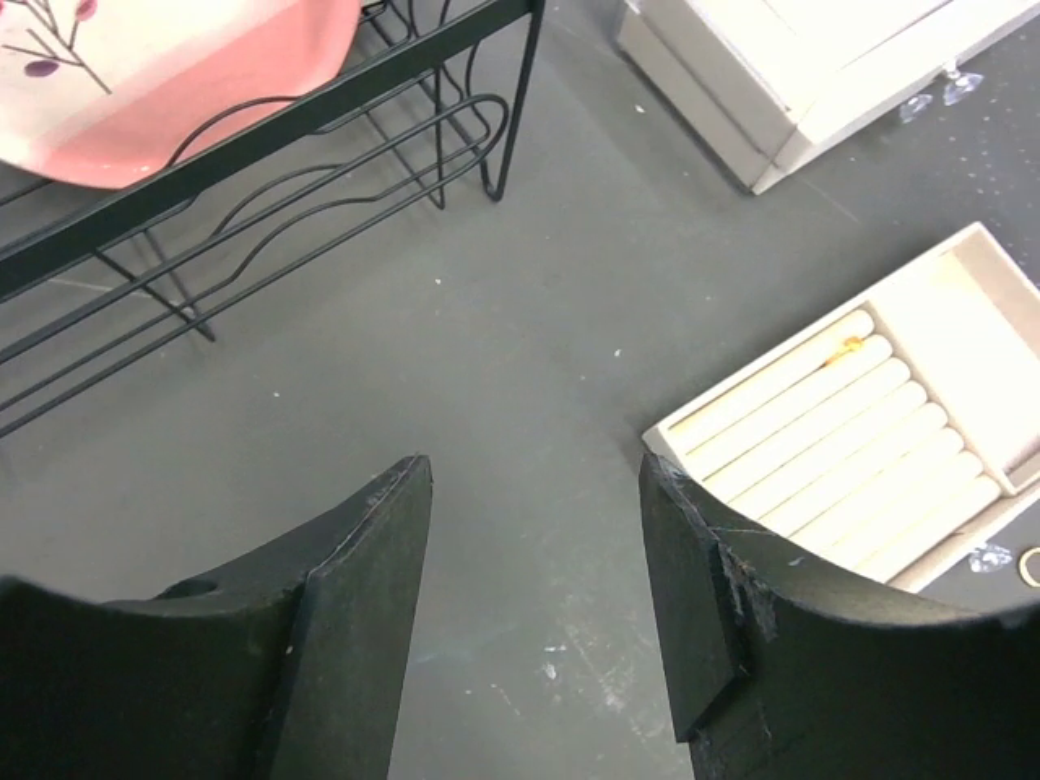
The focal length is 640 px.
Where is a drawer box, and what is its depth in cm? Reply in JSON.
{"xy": [875, 439], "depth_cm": 33.5}
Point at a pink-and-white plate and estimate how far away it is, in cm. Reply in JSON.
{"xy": [109, 82], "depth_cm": 29.6}
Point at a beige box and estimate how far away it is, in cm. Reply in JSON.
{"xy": [959, 312], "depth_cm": 36.9}
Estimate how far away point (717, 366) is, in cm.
35.1
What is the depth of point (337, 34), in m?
0.340
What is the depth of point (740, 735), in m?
0.077
